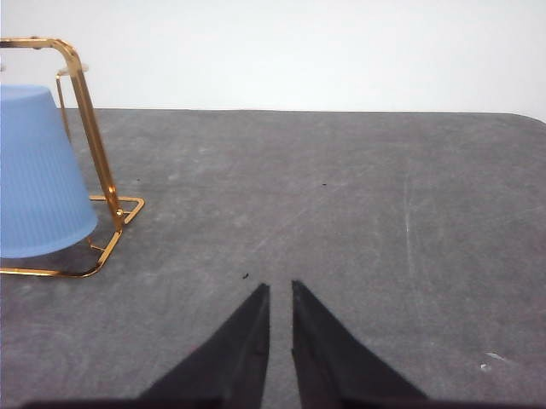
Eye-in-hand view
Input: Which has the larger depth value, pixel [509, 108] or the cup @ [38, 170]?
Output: pixel [509, 108]
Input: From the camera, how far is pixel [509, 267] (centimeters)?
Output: about 32.6cm
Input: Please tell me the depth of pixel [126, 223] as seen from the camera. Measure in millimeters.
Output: about 382mm
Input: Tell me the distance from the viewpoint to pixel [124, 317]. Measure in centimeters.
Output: about 28.0cm
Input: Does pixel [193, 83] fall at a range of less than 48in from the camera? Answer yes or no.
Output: yes
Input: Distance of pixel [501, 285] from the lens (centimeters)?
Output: about 30.6cm
